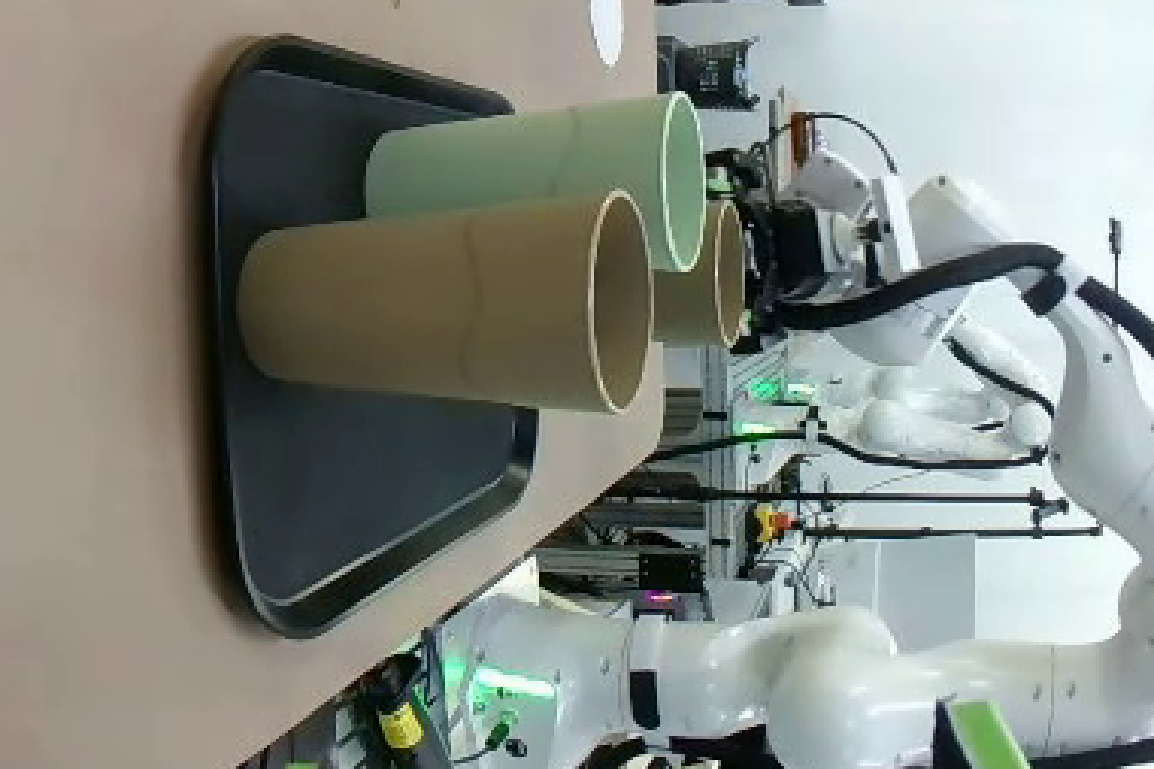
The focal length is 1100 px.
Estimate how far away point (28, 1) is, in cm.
30.1
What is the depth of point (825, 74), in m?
2.94
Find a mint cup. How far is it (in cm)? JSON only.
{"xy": [643, 149], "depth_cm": 47.5}
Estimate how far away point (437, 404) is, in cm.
61.3
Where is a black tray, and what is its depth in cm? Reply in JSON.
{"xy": [346, 482], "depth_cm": 51.2}
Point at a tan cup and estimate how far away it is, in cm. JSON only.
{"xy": [522, 307], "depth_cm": 38.2}
